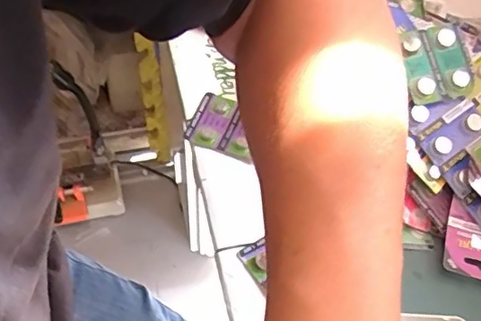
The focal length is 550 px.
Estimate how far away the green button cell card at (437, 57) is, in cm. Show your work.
Endpoints: (432, 22), (432, 103)
Real span ≈ 5.4 cm
Span in pixels = 103 - 22 = 81 px
Depth = focal length × real span / span in pixels = 550 × 5.4 / 81 = 36.7 cm
